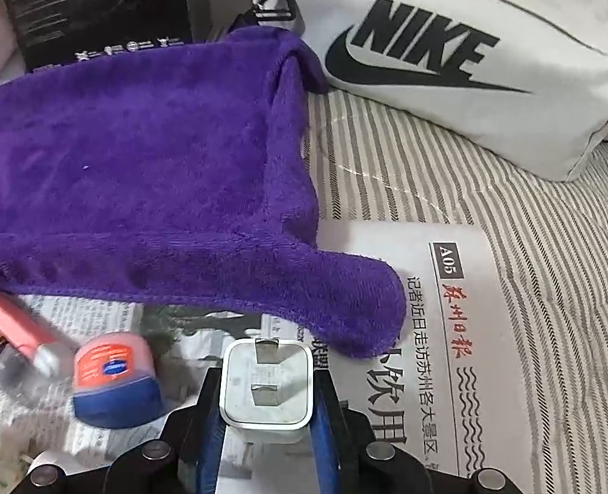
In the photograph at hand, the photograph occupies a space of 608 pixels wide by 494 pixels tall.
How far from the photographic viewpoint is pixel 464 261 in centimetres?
17.0

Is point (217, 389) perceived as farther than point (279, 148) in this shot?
No

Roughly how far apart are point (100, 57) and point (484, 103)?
30.3cm

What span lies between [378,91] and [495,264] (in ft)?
0.502

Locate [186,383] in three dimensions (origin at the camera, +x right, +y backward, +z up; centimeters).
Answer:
(-4.7, -13.6, -5.5)

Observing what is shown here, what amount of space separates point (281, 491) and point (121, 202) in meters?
0.169

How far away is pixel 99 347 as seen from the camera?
12.4 cm

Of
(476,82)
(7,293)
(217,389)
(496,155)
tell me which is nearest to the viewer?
(217,389)

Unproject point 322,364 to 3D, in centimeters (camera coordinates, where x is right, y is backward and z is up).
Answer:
(0.8, -14.4, -4.7)

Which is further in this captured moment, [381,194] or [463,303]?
[381,194]

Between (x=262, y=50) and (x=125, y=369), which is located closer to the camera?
(x=125, y=369)

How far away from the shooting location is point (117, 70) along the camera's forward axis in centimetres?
26.1

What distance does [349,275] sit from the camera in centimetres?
13.0

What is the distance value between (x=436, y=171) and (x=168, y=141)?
17.5cm

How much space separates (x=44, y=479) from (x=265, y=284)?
0.102 m

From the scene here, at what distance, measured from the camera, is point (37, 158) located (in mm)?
220

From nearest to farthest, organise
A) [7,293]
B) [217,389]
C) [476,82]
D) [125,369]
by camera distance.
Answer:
[217,389]
[125,369]
[7,293]
[476,82]

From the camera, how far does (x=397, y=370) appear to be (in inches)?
5.61

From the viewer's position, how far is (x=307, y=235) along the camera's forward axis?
14.5 centimetres

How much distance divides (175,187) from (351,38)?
0.513ft

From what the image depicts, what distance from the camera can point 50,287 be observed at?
15.0 cm

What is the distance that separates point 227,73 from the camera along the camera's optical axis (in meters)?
0.263

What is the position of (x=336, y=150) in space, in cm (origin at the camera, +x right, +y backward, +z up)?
(2.1, -23.1, 6.1)
